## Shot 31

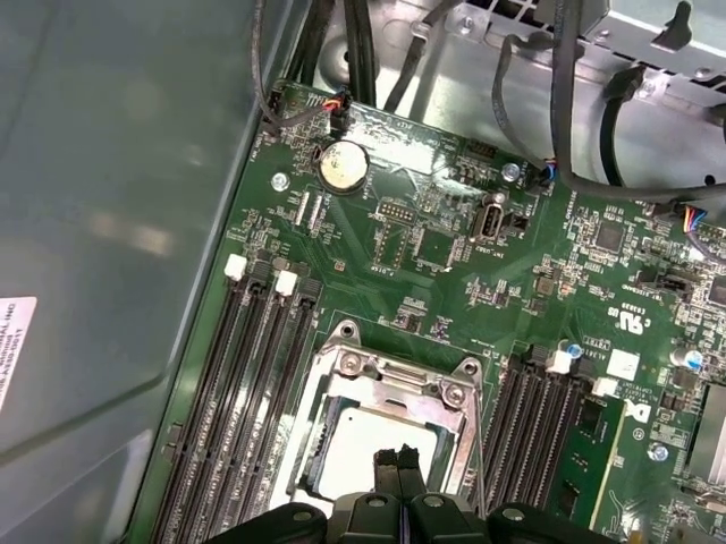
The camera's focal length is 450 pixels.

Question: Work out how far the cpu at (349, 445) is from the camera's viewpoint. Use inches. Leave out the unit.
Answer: 7.2

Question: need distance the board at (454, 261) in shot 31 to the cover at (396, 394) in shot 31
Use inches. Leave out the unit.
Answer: 2.4

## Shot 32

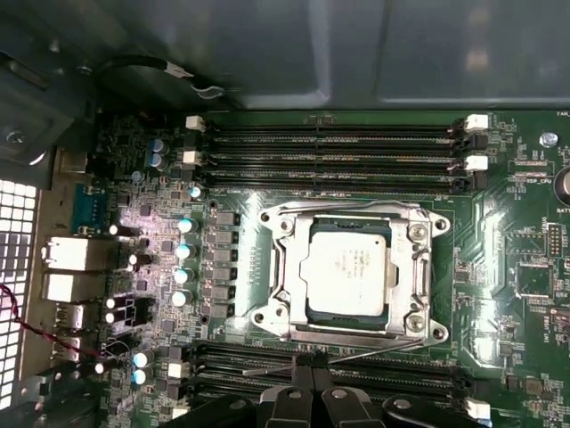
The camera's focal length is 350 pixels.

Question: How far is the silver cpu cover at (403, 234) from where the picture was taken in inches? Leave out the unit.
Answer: 7.1

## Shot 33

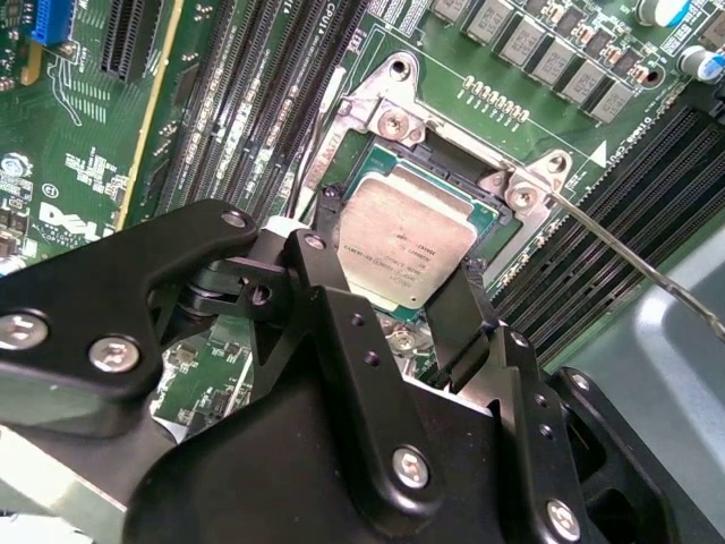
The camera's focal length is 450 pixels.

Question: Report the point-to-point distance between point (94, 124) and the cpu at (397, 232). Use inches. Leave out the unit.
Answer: 3.9

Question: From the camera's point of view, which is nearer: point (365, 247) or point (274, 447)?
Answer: point (274, 447)

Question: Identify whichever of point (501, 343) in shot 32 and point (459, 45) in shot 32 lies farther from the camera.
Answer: point (501, 343) in shot 32

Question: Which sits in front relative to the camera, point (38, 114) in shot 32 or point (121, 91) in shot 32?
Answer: point (38, 114) in shot 32

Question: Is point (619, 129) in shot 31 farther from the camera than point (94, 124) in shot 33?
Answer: yes

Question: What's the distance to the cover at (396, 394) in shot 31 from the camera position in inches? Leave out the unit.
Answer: 7.3

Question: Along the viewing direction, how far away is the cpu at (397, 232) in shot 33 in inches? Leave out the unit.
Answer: 5.6

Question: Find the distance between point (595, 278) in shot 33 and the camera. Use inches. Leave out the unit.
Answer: 6.2

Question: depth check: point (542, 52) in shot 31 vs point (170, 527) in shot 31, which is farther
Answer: point (542, 52) in shot 31

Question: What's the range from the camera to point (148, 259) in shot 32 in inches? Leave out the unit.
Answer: 8.2

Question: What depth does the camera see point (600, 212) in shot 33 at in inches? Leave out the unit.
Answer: 5.7

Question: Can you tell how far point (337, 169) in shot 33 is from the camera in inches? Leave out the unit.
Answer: 5.5

